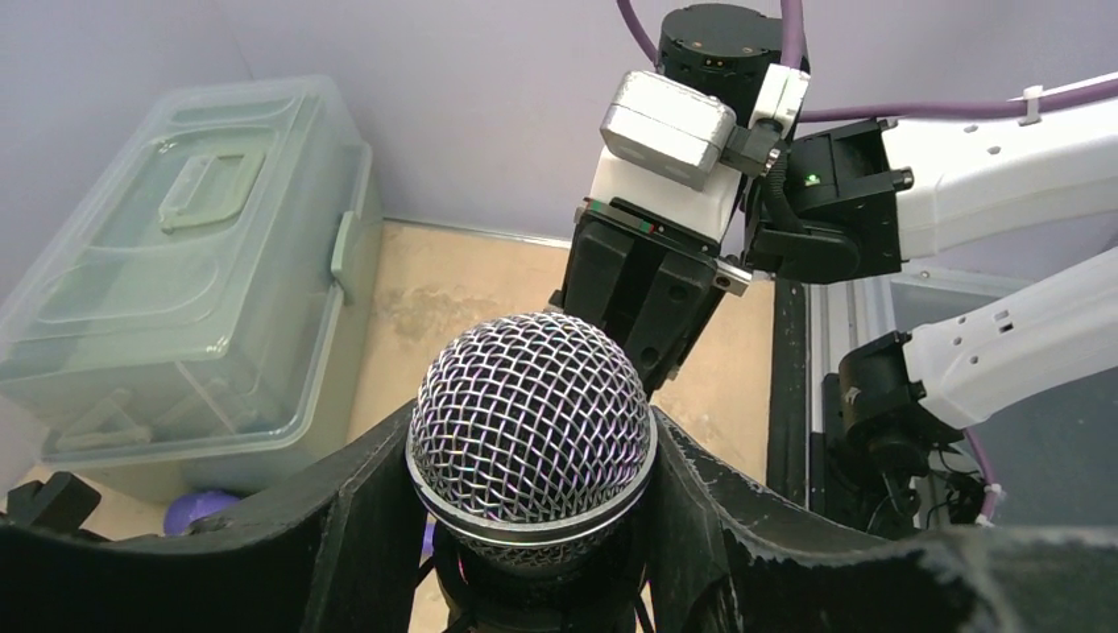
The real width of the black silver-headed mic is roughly 4.9 cm.
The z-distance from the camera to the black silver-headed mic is 10.3 cm.
